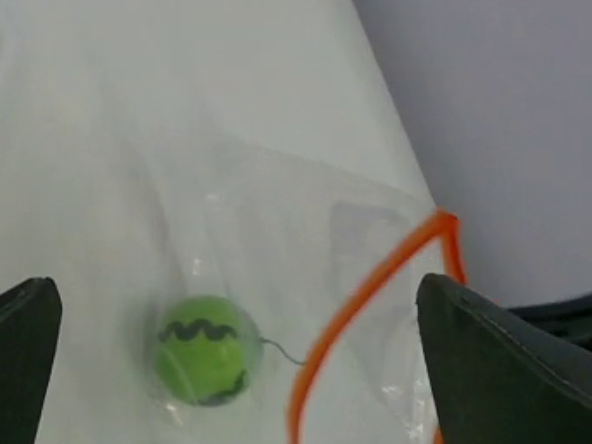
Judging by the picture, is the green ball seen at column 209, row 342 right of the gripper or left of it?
left
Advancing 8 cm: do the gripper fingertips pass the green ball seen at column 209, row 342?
No.
